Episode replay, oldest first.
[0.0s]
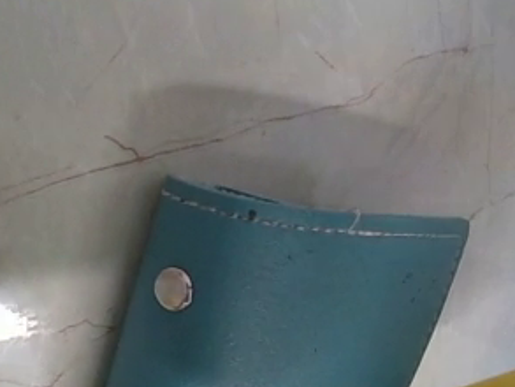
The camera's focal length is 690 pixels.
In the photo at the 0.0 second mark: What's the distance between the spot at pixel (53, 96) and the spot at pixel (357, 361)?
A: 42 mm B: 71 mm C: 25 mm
B
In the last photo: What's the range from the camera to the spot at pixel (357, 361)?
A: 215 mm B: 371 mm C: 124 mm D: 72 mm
C
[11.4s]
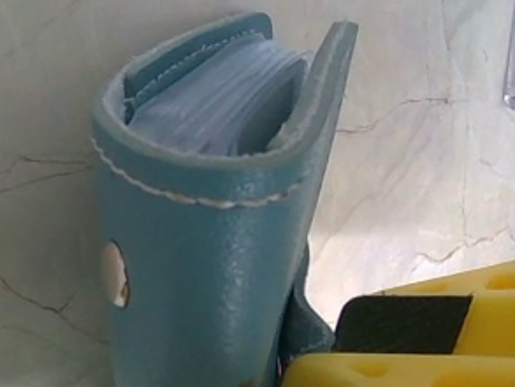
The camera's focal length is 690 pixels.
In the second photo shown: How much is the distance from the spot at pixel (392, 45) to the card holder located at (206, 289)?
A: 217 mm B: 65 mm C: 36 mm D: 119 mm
D
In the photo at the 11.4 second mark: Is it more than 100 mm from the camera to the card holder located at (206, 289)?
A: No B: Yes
A
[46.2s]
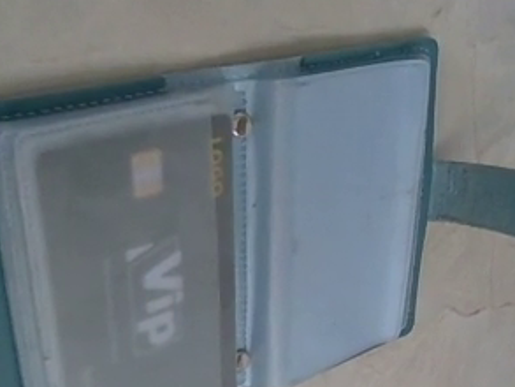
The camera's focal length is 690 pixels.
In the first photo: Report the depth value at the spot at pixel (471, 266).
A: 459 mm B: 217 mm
B
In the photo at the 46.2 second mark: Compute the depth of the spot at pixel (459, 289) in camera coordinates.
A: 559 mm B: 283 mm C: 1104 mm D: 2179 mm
B
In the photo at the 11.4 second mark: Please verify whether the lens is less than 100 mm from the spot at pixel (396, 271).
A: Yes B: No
B
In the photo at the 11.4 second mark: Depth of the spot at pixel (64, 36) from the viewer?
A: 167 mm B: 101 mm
B
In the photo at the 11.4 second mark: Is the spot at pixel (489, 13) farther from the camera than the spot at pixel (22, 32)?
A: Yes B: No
A
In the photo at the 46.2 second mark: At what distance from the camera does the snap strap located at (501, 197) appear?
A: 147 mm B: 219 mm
B
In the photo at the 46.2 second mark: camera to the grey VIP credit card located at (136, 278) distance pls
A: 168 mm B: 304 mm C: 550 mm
A
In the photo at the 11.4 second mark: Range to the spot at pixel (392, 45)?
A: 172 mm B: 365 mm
A
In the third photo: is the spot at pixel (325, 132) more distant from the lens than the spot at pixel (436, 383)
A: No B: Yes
A
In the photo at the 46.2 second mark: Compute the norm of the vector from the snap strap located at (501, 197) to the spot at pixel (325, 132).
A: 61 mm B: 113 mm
A
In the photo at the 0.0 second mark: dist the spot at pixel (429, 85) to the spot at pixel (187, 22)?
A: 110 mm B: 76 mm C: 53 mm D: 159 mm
B
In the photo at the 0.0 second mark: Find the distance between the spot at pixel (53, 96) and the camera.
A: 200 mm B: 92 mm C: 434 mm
B
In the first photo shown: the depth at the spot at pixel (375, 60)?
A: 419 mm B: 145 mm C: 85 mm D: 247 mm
B
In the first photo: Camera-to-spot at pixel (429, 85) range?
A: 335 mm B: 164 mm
B
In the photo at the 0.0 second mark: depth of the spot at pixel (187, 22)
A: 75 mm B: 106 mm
B
